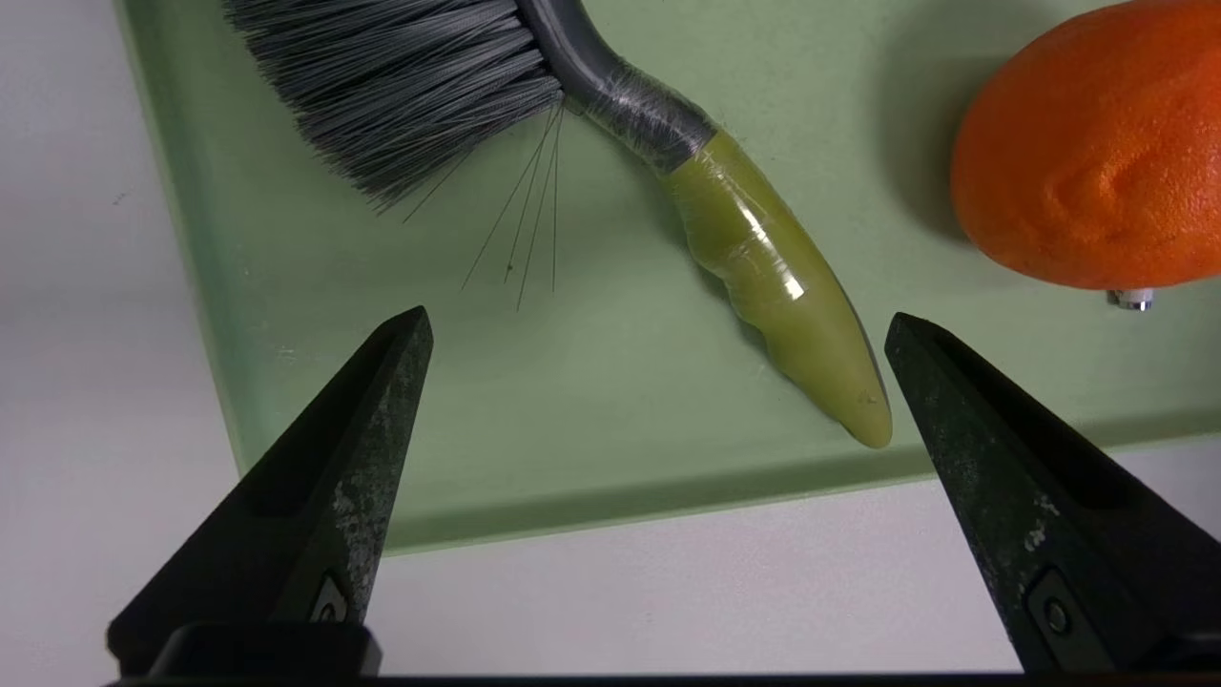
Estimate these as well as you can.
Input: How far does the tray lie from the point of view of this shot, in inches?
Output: About 8 inches.
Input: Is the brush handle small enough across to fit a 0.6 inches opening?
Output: no
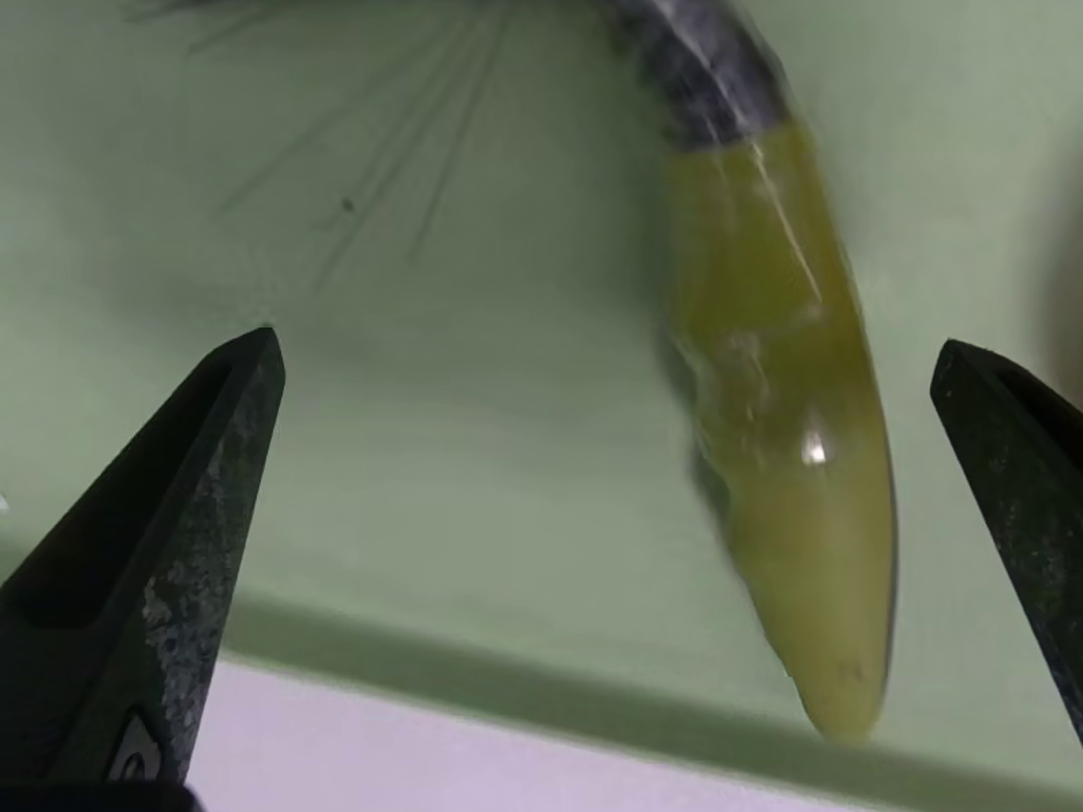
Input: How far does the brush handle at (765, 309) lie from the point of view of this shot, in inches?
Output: About 5 inches.
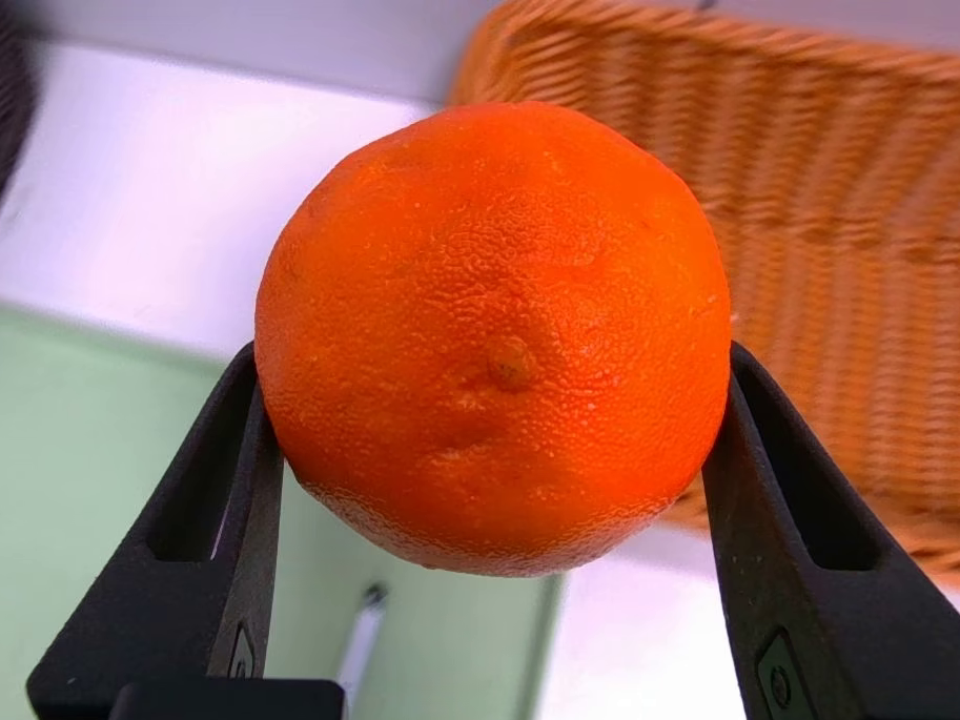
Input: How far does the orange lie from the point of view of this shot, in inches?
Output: About 3 inches.
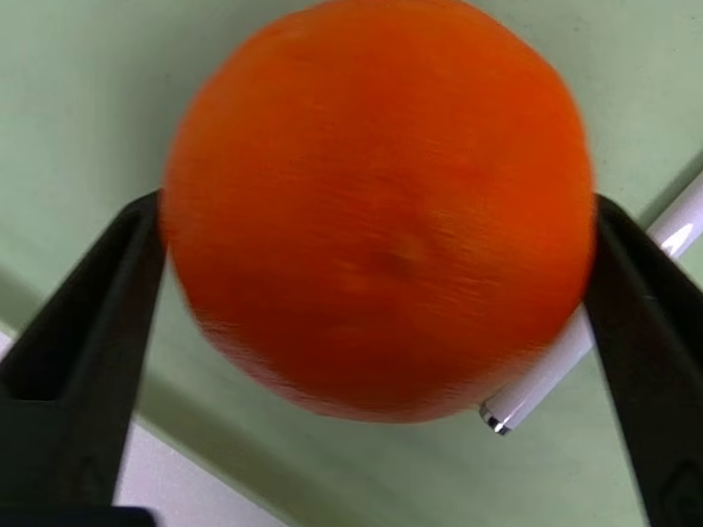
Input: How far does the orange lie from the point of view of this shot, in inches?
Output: About 3 inches.
